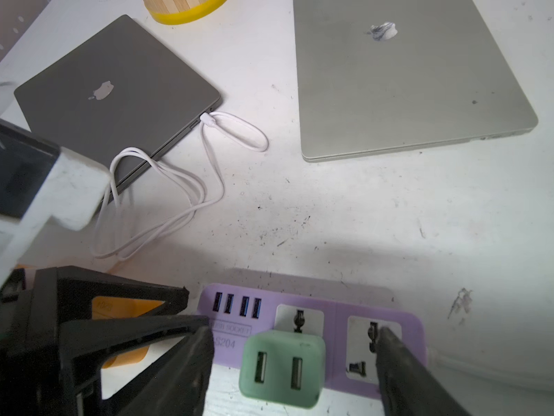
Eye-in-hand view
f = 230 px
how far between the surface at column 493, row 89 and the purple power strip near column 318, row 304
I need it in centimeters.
Measured point to point, the surface at column 493, row 89 and the purple power strip near column 318, row 304 are 25.6 cm apart.
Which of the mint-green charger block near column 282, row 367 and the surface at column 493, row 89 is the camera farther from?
Between the mint-green charger block near column 282, row 367 and the surface at column 493, row 89, the object deeper in the scene is the surface at column 493, row 89.
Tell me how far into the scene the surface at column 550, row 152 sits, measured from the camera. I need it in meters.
The z-distance from the camera to the surface at column 550, row 152 is 0.194 m.
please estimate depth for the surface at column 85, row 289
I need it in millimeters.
The surface at column 85, row 289 appears at a camera distance of 145 mm.
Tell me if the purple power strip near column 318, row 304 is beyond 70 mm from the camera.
yes
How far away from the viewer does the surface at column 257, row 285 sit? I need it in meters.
Looking through the camera, the surface at column 257, row 285 is about 0.207 m away.
